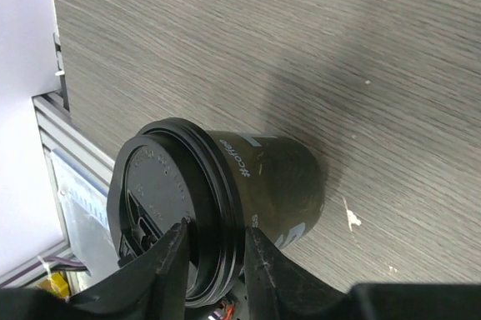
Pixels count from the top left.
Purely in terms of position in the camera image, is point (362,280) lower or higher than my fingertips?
Lower.
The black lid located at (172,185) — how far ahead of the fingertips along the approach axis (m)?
0.016 meters.
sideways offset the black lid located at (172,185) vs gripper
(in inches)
Left by 0.7 inches.
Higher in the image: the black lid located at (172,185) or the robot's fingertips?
The black lid located at (172,185).
